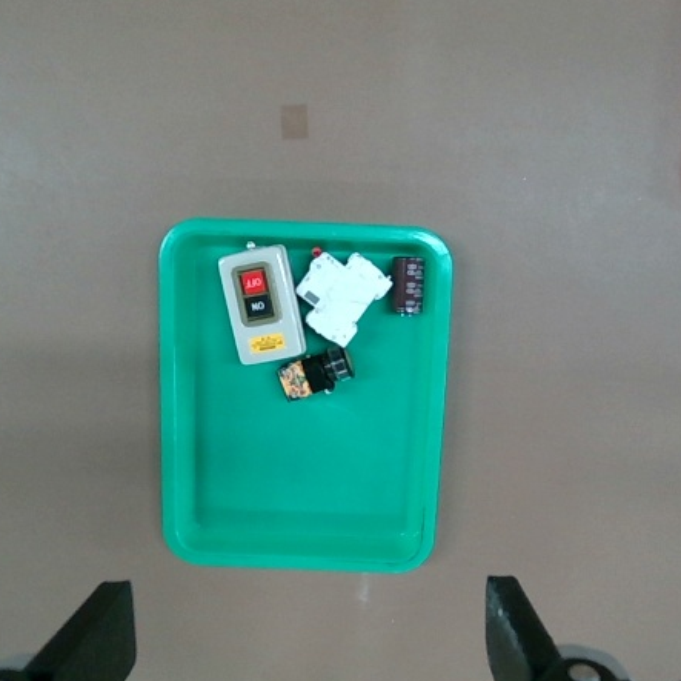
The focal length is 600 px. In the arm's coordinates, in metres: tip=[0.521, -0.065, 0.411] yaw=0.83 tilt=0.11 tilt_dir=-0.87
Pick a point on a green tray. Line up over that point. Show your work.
Green tray: pixel (317, 481)
Where the gripper would land: (345, 350)
Offset right in the picture ≈ -0.032 m
Offset up in the picture ≈ -0.136 m
Picture right, in the arm's axes = (cos(yaw), sin(yaw)) = (cos(0.83), sin(0.83)) = (0.675, 0.738)
Picture up, in the arm's axes = (-sin(yaw), cos(yaw)) = (-0.738, 0.675)
Move = offset right × picture right + offset up × picture up = -0.032 × (0.675, 0.738) + (-0.136) × (-0.738, 0.675) = (0.079, -0.115) m
New position = tip + move = (0.521, -0.065) + (0.079, -0.115) = (0.600, -0.180) m
Distance to move = √(0.079² + (-0.115)²) = 0.140 m
Already lined up (within 0.02 m)? 0.140 ≥ 0.02, so no
